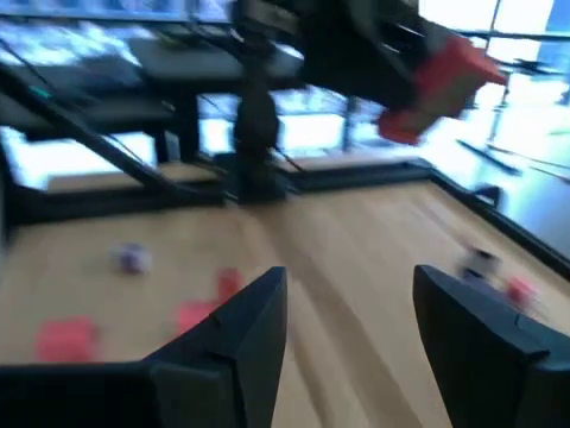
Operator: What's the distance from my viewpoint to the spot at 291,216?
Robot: Depth: 64.3 cm.
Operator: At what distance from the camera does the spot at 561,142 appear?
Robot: About 348.3 cm from the camera.
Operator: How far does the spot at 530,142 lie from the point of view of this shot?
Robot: 346.4 cm, roughly.
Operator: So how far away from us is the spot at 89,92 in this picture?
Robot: It's roughly 96.1 cm from the lens.
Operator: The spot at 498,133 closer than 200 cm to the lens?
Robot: no
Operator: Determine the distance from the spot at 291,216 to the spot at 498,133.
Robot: ~349.6 cm
